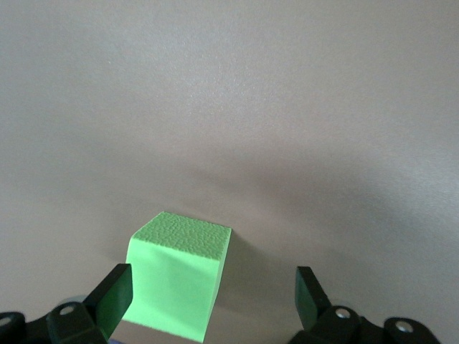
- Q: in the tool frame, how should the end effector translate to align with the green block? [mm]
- left 23 mm / up 0 mm
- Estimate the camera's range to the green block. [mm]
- 167 mm
